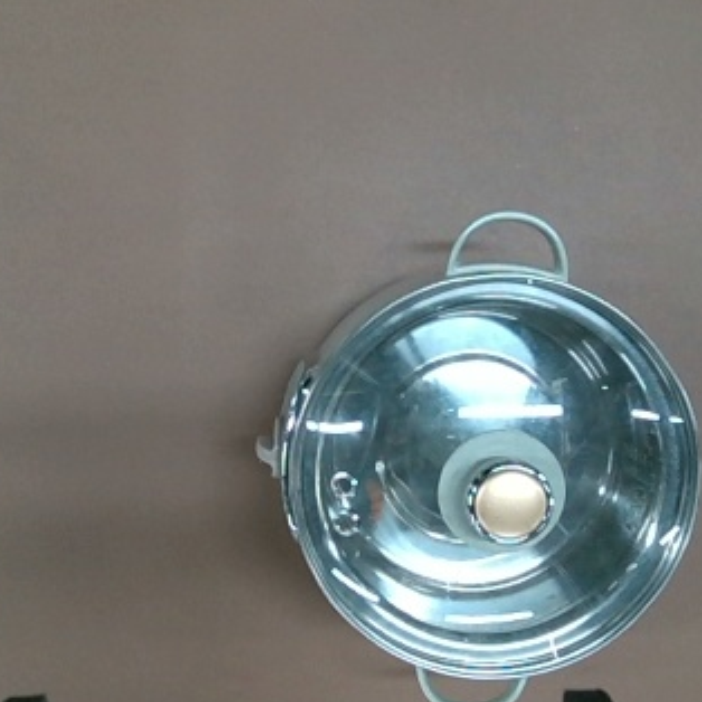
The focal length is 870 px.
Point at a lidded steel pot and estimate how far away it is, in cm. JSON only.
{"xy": [490, 492], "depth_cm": 45.6}
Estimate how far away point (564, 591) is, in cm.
56.0
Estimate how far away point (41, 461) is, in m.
0.636
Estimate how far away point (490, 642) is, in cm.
53.8
